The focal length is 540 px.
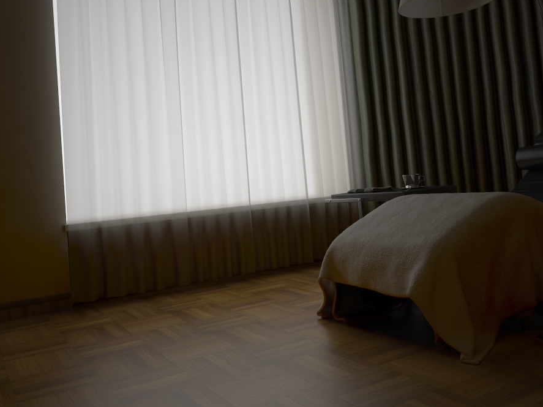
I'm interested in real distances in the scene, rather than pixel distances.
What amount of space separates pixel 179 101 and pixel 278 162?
2.65ft

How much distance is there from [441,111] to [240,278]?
1.89m

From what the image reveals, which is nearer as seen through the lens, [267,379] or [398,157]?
[267,379]

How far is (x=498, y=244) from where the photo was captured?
2.03 m

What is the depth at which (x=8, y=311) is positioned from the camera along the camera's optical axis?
9.66 ft

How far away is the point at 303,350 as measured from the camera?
2.06m

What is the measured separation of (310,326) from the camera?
2.37 metres

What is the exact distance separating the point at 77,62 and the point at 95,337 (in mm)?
1555

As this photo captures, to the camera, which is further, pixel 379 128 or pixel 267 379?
pixel 379 128

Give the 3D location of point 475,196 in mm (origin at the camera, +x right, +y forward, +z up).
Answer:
(804, 2158, 29)

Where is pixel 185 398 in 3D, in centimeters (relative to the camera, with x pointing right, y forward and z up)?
(-26, 169, -59)

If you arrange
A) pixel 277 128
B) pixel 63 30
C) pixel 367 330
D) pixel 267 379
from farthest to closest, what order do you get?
pixel 277 128
pixel 63 30
pixel 367 330
pixel 267 379

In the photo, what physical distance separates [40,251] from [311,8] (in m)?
2.48

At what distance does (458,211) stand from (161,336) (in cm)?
134

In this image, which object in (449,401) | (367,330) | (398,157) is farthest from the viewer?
(398,157)

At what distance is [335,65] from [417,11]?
1298 mm

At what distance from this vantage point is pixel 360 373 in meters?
1.78

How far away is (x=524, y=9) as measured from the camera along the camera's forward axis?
3.70 metres

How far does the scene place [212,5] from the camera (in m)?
3.48

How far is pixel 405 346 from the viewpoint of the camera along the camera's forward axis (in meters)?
2.02

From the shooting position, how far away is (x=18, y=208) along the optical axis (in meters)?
2.97

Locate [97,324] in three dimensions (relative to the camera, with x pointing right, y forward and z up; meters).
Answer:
(-0.86, 2.70, -0.59)

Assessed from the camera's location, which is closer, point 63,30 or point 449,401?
point 449,401
